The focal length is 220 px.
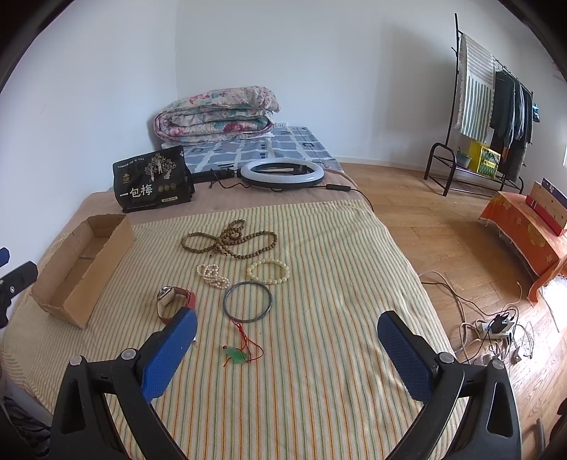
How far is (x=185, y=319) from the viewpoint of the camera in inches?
3.66

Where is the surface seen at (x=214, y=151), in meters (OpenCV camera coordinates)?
(-0.343, -0.459, 0.952)

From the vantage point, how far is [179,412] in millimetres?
171

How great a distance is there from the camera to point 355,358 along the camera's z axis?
0.758 ft

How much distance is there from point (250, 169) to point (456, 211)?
1.437 m

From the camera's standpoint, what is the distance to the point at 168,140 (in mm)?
1061

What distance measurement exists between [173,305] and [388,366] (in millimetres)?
309

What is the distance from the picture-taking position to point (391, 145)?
1647 millimetres

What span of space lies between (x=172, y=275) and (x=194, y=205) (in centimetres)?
25.1

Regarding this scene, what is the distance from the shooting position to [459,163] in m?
1.288

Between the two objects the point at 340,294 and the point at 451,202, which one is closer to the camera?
the point at 340,294

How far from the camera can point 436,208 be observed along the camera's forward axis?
3.953ft

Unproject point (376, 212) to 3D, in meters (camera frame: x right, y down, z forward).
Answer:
(0.506, -0.186, 1.132)

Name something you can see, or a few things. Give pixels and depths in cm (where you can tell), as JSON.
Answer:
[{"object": "folded quilt", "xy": [215, 115], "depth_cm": 103.2}, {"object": "clothes rack", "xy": [456, 70]}, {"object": "black snack bag", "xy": [152, 180], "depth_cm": 48.7}, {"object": "ring light", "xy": [281, 173]}, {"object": "cream bead bracelet", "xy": [268, 271]}, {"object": "empty open cardboard box", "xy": [84, 270]}]

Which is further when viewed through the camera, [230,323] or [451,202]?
[451,202]

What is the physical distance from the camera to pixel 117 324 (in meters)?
0.247

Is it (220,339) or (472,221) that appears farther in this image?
(472,221)

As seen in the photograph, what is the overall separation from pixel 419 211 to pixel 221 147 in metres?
1.205
